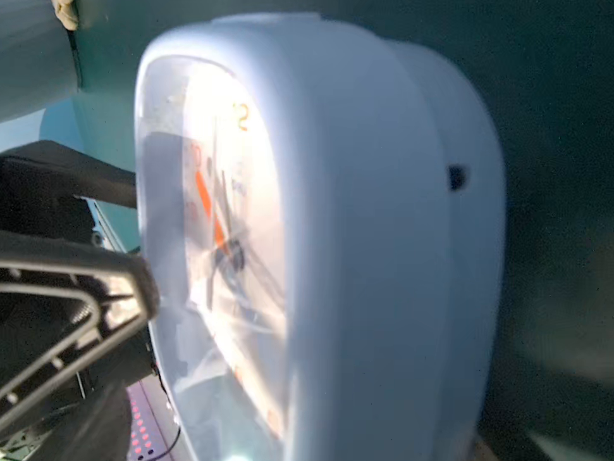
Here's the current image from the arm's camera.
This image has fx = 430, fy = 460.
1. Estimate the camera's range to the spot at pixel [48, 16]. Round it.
37 centimeters
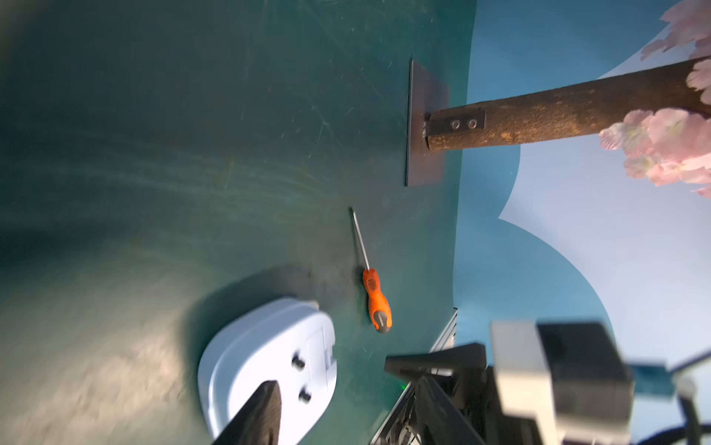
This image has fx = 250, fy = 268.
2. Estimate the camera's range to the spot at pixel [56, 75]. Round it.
10 centimeters
